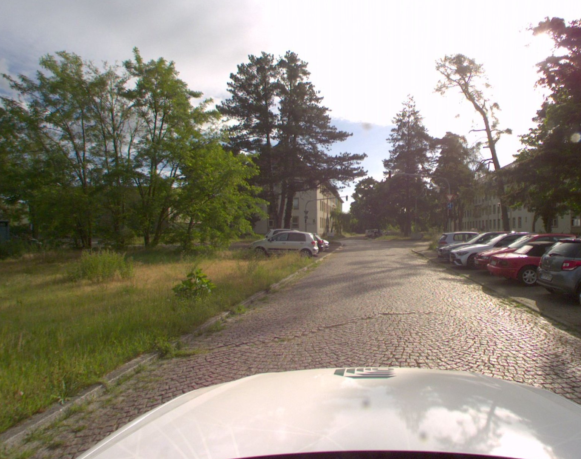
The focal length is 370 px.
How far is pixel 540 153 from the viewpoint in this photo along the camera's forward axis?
18206mm

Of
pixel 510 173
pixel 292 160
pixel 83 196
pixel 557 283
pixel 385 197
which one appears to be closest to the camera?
pixel 557 283

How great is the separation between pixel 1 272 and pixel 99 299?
7279mm

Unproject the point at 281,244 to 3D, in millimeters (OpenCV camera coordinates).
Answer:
(-302, 803, 20127)

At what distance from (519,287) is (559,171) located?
1241 cm

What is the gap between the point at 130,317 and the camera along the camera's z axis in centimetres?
603

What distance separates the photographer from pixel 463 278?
468 inches

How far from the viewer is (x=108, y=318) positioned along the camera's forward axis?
6335 mm

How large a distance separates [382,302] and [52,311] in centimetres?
611

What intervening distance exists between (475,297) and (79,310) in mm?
8269

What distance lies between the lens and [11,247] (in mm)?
17802

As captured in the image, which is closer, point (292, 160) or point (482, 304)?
point (482, 304)

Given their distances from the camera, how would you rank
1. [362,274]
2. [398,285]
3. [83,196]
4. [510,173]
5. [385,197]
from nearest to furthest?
[398,285], [362,274], [510,173], [83,196], [385,197]

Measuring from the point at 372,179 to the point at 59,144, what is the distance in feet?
208

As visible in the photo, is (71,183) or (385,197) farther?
(385,197)

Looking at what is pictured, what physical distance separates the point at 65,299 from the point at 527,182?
20180 millimetres

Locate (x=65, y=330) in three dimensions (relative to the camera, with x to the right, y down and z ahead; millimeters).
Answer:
(-3033, 1384, 5806)

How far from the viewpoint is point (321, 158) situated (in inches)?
1513

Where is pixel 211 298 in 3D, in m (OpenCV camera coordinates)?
(-1.45, 1.34, 7.63)

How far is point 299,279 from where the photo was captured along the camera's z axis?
12.5 meters

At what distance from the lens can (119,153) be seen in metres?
20.0

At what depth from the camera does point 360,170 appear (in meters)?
37.9

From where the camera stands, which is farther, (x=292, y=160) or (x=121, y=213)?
(x=292, y=160)
